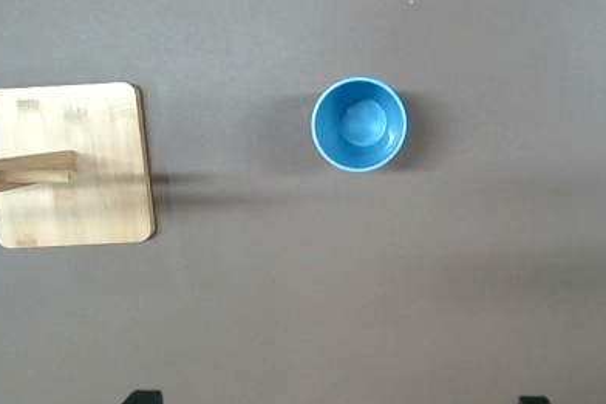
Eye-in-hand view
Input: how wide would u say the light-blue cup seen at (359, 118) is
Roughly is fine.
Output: 9 centimetres.
